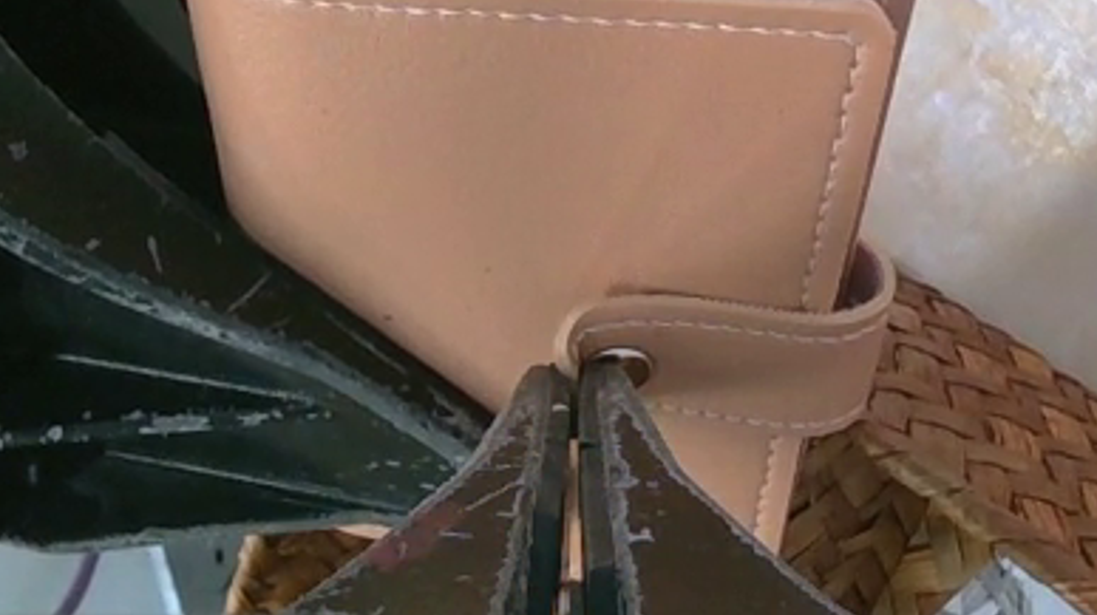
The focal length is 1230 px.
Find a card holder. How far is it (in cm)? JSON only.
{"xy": [548, 77], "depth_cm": 12.3}
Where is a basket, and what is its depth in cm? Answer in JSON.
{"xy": [990, 466], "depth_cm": 18.3}
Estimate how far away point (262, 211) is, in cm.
14.1
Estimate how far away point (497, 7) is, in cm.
11.9
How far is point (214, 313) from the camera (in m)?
0.141
